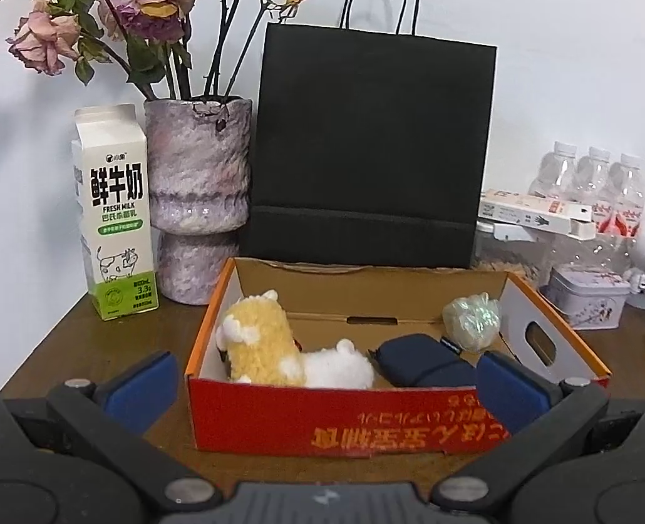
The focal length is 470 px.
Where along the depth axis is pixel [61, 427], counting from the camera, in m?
0.081 m from the camera.
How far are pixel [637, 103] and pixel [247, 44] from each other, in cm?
~57.5 cm
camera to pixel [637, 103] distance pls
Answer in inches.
22.3 in, roughly.
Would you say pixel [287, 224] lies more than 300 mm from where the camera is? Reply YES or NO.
YES
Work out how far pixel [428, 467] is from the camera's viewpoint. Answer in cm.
Pixel [428, 467] sits about 32.6 cm away.
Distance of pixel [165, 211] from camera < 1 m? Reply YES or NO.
YES
